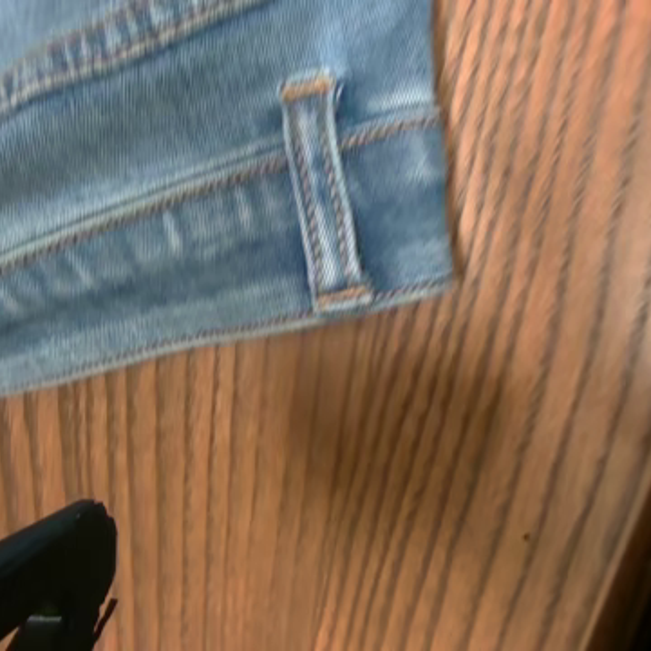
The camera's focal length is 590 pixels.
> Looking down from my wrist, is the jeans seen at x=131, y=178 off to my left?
Yep.
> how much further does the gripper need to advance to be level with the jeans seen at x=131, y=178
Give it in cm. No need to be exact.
Around 7 centimetres forward.
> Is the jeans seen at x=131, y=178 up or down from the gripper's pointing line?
Move up.
